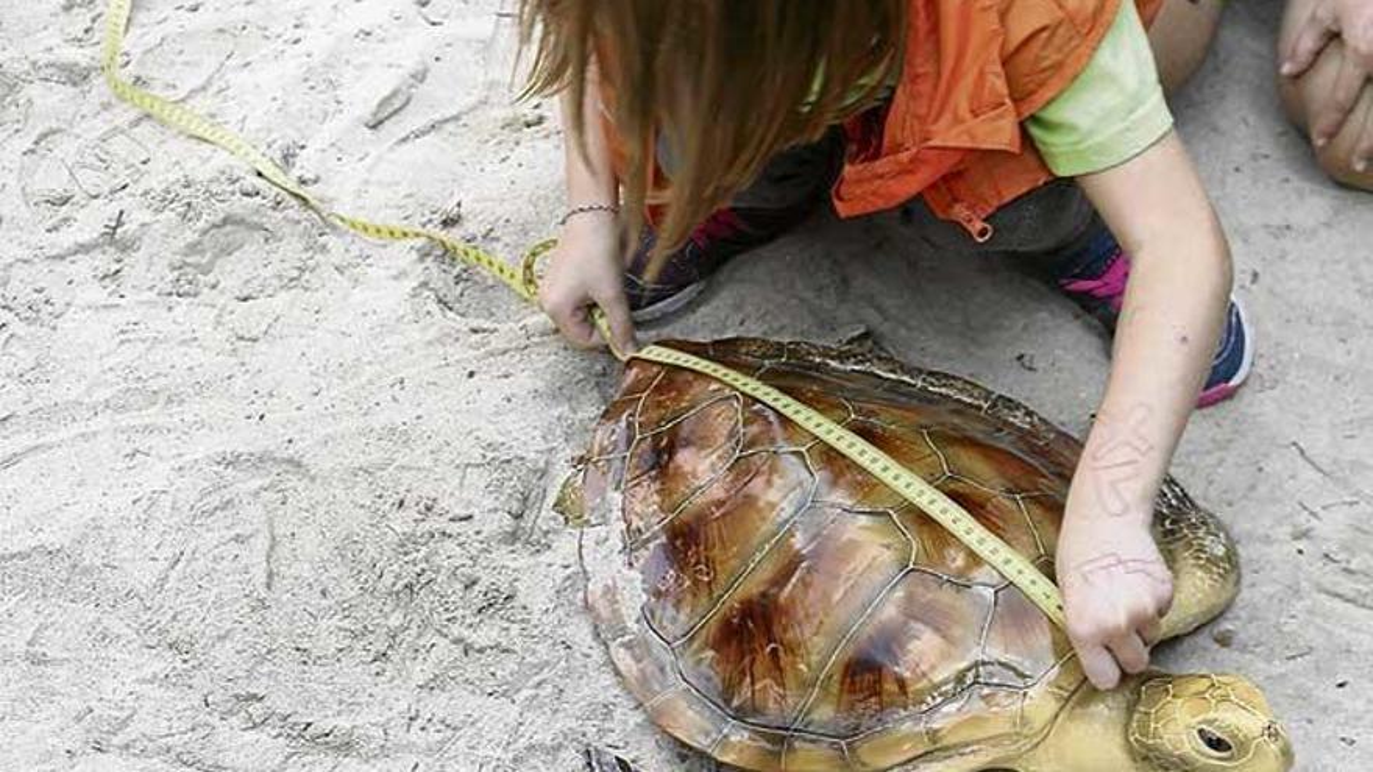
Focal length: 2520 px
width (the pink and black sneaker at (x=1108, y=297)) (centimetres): 8
